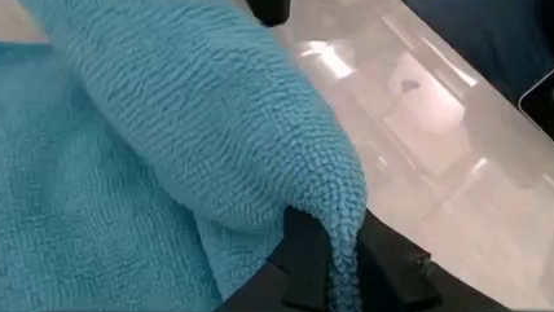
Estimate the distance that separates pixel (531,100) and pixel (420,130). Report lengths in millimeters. ~81 mm
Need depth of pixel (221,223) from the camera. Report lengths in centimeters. Approximately 12.5 cm.
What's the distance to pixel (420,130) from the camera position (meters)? 0.205 m, roughly.
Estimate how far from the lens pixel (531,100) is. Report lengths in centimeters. Somewhere near 23.1 cm.
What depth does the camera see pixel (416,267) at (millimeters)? The camera is 71 mm from pixel (416,267).
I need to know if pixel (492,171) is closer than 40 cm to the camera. Yep.
